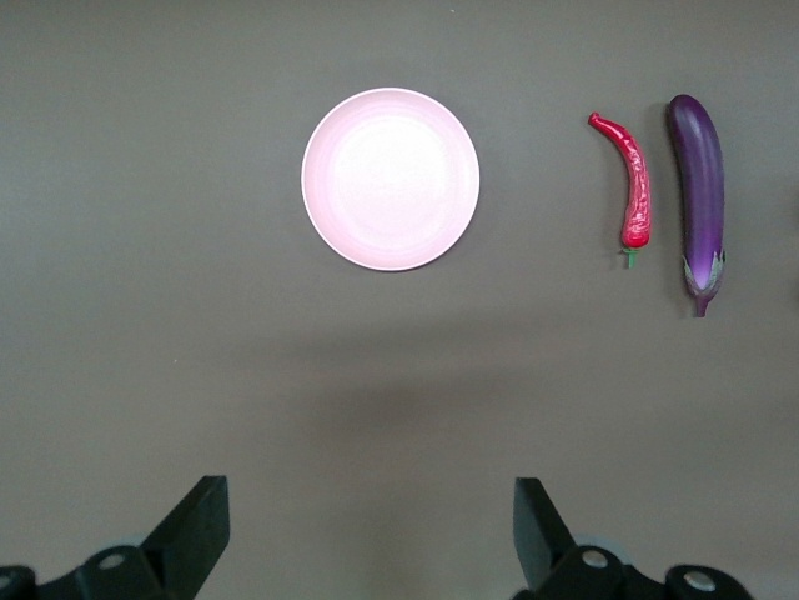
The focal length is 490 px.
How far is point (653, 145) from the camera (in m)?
0.546
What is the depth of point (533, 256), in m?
0.566
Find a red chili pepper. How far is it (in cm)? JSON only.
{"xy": [639, 205], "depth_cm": 53.5}
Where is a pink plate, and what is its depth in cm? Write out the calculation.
Location: (390, 163)
Edges: (390, 88), (390, 270)
Apparent span = 270 - 88 = 182 px
Physical span ≈ 19.7 cm
Distance = focal length × physical span / apparent span = 490 × 19.7 / 182 = 53.0 cm
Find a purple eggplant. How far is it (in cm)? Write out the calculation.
Location: (697, 149)
Edges: (690, 96), (712, 298)
Apparent span = √((712 - 690)² + (298 - 96)²) = 203 px
Physical span ≈ 22.1 cm
Distance = focal length × physical span / apparent span = 490 × 22.1 / 203 = 53.3 cm
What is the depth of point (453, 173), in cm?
53.8
